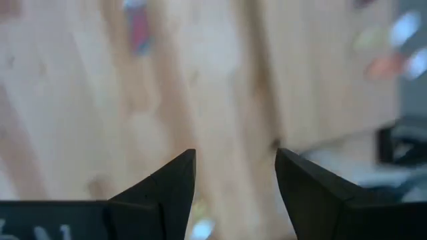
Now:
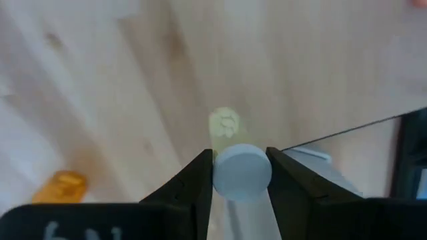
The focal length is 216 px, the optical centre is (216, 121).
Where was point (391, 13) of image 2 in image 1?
[361, 65]
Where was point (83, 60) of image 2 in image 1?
[204, 84]
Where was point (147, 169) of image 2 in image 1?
[225, 159]
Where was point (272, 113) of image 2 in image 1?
[311, 113]
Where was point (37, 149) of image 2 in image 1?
[159, 140]
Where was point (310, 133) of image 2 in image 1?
[331, 127]
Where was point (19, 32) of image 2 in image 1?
[177, 68]
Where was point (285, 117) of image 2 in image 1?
[317, 115]
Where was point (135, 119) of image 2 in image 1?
[225, 122]
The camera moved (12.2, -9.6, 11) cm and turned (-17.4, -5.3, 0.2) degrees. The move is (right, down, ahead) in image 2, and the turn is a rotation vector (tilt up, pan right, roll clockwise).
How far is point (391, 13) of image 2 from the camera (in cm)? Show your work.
Same point in image 1: (361, 65)
Lens distortion: small
With the camera's turn undone = (361, 65) rotated by (17.4, 5.3, -0.2) degrees = (417, -23)
Disparity in y = -23 - 13 = -36 px
Pixels from centre = -23 - 121 = -144 px
Depth = (focal length * move down - pixels from centre * move ahead) / disparity = (216 * (-9.6) - (-144) * 11) / (-36) = (-2073.6 - (-1584)) / (-36) = -489.6 / (-36) = 13.6 cm
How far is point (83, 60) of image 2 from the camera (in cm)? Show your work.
Same point in image 1: (204, 84)
Lens distortion: small
With the camera's turn undone = (204, 84) rotated by (17.4, 5.3, -0.2) degrees = (224, 10)
Disparity in x = 224 - 83 = 141 px
Pixels from centre = 224 - 216 = 8 px
Depth = (focal length * move right - pixels from centre * move ahead) / disparity = (216 * 12.2 - 8 * 11) / 141 = (2635.2 - 88) / 141 = 2547.2 / 141 = 18.1 cm
